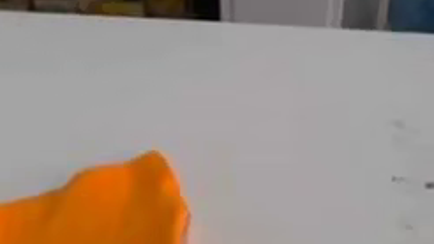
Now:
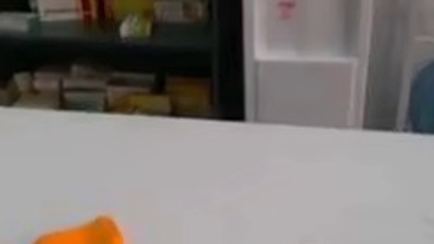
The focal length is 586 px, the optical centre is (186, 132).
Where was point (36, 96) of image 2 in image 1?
[4, 3]
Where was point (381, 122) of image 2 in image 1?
[361, 26]
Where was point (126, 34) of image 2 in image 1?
out of view
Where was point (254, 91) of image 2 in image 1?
out of view
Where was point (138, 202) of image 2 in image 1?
[87, 108]
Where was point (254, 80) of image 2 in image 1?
out of view
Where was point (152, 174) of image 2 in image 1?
[104, 78]
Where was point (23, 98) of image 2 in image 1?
out of view
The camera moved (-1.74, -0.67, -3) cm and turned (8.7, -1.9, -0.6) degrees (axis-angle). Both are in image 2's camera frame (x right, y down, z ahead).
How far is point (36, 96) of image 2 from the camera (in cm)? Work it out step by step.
Match in image 1: (4, 3)
Lens distortion: small
Without the rotation = (4, 3) rotated by (-8.7, 1.9, 0.6) degrees = (30, 93)
Disparity in x = 30 - 36 = -6 px, too small to triangulate
Estimated depth ≈ 193.0 cm
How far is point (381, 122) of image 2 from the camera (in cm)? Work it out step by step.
Match in image 1: (361, 26)
Lens distortion: small
Without the rotation = (361, 26) rotated by (-8.7, 1.9, 0.6) degrees = (380, 117)
Disparity in y = 117 - 122 = -5 px, too small to triangulate
Estimated depth ≈ 177.2 cm
